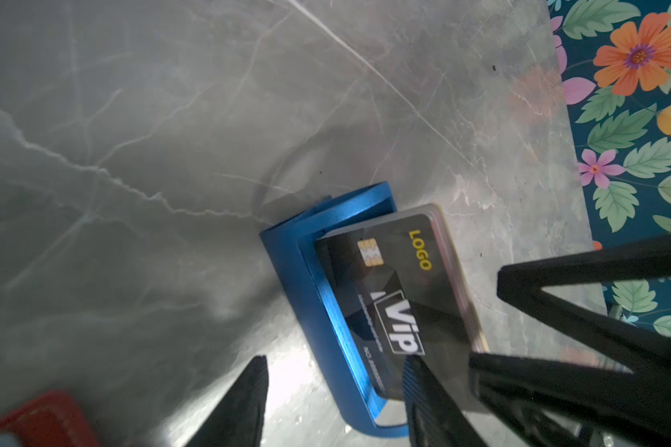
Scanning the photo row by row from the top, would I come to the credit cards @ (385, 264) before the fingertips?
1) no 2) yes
2
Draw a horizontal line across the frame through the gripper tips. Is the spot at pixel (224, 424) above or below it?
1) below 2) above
1
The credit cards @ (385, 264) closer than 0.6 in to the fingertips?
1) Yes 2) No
2
